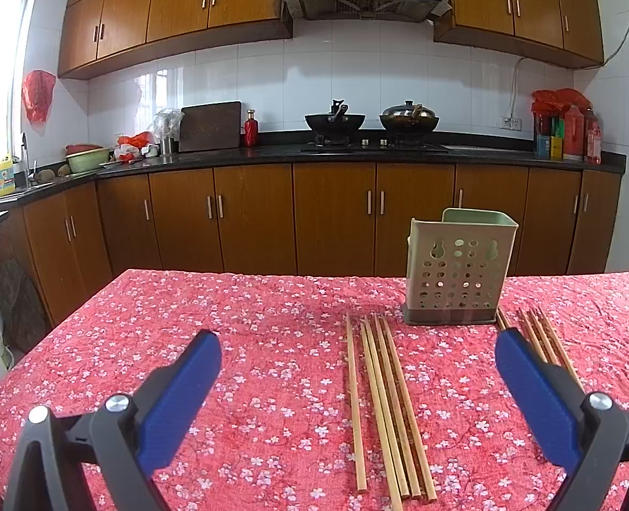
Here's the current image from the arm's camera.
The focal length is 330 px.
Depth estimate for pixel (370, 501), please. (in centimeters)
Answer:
18.7 cm
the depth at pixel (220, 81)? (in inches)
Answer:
70.4 in
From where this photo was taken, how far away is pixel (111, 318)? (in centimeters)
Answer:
41.8 cm
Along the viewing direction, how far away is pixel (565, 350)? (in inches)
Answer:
12.1 in
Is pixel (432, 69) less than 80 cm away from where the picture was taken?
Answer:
No
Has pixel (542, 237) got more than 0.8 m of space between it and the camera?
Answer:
Yes
